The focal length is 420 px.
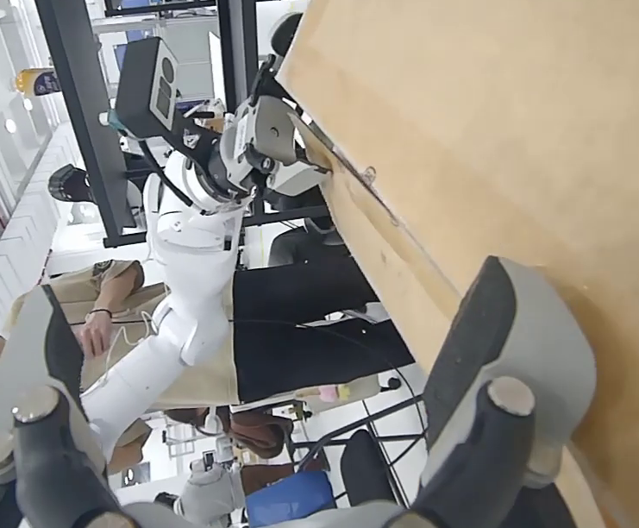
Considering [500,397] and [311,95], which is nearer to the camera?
[500,397]

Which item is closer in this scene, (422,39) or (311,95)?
(422,39)

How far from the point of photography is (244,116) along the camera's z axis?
13.09 inches

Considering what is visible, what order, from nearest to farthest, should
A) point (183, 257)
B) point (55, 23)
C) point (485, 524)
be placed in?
point (485, 524) < point (183, 257) < point (55, 23)

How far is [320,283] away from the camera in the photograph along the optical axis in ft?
2.61

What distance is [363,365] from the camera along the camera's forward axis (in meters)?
0.82

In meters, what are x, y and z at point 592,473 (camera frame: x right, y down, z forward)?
(0.060, 0.046, 0.097)

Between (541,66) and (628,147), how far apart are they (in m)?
0.04

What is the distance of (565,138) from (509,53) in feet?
0.12

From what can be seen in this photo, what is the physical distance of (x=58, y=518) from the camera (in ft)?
0.20

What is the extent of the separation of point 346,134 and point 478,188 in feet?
0.32

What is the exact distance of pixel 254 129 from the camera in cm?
31.6

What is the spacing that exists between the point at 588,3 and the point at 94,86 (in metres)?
0.94

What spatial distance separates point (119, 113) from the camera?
0.28 meters

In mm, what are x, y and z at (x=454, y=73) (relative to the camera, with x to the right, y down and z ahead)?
(47, -66, 145)

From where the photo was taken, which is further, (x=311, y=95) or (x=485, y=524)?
(x=311, y=95)

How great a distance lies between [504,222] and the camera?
120 millimetres

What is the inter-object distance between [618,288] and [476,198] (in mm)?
48

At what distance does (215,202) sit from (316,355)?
447mm

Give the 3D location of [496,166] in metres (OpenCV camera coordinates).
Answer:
(0.052, -0.028, 0.126)

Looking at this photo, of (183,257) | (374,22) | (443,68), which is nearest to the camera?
(443,68)

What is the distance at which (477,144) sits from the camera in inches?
5.30

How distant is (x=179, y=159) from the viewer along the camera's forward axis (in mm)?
378
